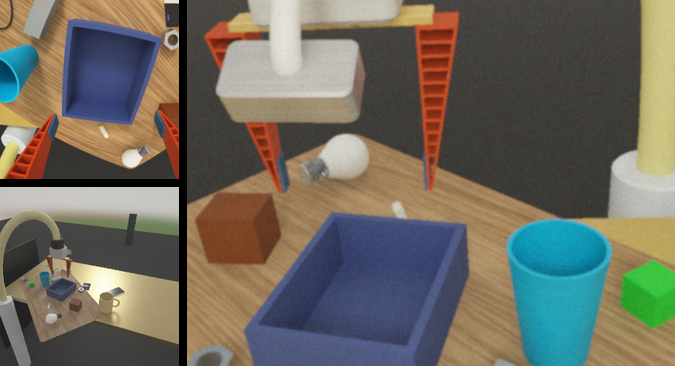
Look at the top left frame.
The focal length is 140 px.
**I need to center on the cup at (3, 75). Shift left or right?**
From what I can see, left.

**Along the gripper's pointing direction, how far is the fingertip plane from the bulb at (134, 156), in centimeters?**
Estimated 10.0 cm.

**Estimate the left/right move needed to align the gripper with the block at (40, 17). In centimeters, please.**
Maybe 9.5 cm left.

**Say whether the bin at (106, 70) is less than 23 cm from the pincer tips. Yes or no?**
yes

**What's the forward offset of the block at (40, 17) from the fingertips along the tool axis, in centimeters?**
9.9 cm along the approach axis.

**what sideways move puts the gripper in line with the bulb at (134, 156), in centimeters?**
From here, 7.6 cm right.

